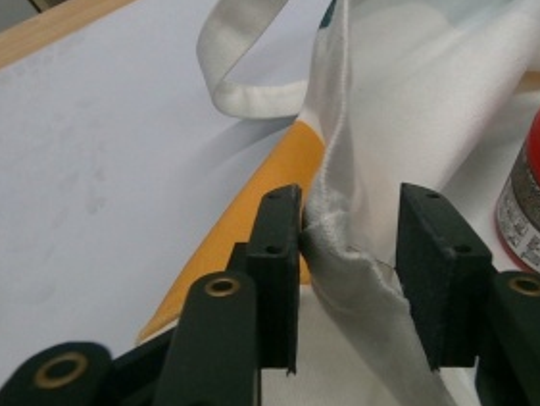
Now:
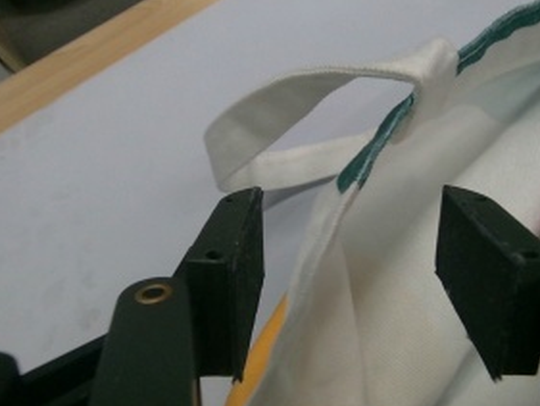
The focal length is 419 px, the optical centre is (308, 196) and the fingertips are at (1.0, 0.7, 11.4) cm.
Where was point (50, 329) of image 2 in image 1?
[62, 212]
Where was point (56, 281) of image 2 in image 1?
[72, 174]
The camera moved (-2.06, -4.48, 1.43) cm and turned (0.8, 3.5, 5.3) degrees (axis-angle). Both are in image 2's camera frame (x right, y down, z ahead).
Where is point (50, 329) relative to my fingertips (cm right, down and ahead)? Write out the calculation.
In image 1: (62, 212)
Lens distortion: small
Corrected for the turn = (62, 212) rotated by (-0.8, -3.5, -5.3) degrees = (29, 243)
Disparity in y = 243 − 329 = -86 px
Pixels from centre = 243 − 196 = 47 px
Depth = (focal length × move down − pixels from centre × move ahead) ÷ disparity = (419 × (-4.48) − 47 × 1.43) ÷ (-86) = (-1877.12 − 67.21) ÷ (-86) = -1944.33 ÷ (-86) = 22.6 cm
Right of the camera ≈ -14.0 cm
Down from the camera ≈ 7.3 cm
From the fingertips = (right, down, depth) − fingertips = (-14.0, 7.3, 22.6) − (1.0, 0.7, 11.4) = (-15.0, 6.6, 11.2) cm
Would closing now pinch that exact spot? no
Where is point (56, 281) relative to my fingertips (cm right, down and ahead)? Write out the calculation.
In image 1: (72, 174)
Lens distortion: small
Corrected for the turn = (72, 174) rotated by (-0.8, -3.5, -5.3) degrees = (36, 203)
Disparity in y = 203 − 281 = -78 px
Pixels from centre = 203 − 196 = 7 px
Depth = (focal length × move down − pixels from centre × move ahead) ÷ disparity = (419 × (-4.48) − 7 × 1.43) ÷ (-78) = (-1877.12 − 10.01) ÷ (-78) = -1887.13 ÷ (-78) = 24.2 cm
Right of the camera ≈ -14.7 cm
Down from the camera ≈ 5.0 cm
From the fingertips = (right, down, depth) − fingertips = (-14.7, 5.0, 24.2) − (1.0, 0.7, 11.4) = (-15.7, 4.3, 12.8) cm
Would closing now pinch that exact spot? no
